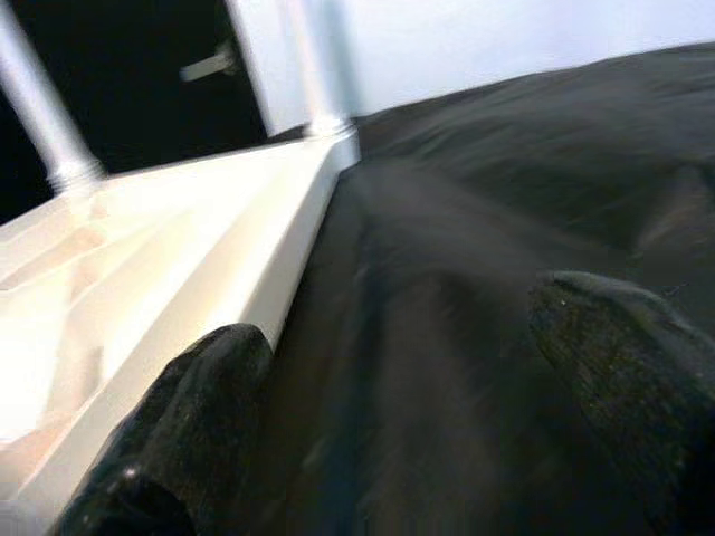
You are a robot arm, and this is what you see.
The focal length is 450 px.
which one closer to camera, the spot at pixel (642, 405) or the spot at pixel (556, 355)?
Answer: The spot at pixel (642, 405)
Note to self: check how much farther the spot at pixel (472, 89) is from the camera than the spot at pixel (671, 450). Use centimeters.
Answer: 48.9 cm
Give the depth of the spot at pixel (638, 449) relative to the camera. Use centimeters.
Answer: 6.9 cm
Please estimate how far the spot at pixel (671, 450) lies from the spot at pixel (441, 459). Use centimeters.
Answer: 8.2 cm
